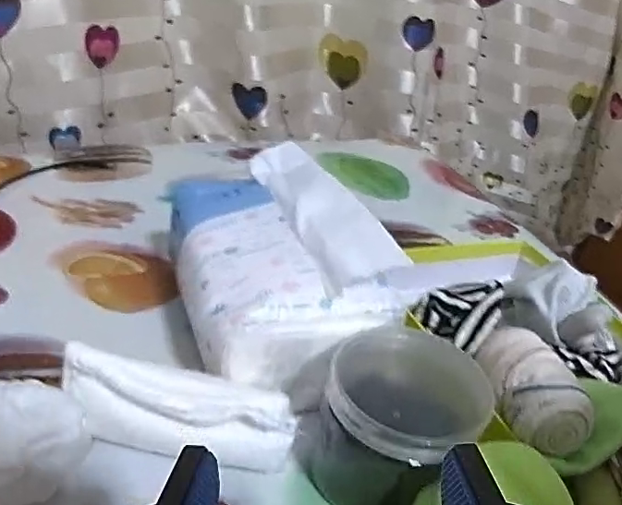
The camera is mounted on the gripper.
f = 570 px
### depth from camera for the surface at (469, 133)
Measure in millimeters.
Estimated at 878 millimeters.

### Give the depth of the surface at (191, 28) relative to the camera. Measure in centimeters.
Around 62.6 centimeters.

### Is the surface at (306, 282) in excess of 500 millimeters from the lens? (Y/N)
N

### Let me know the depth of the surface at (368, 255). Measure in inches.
That's 10.2 inches.

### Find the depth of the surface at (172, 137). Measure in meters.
Close to 0.680 meters.

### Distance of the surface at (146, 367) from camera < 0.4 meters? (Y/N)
Y

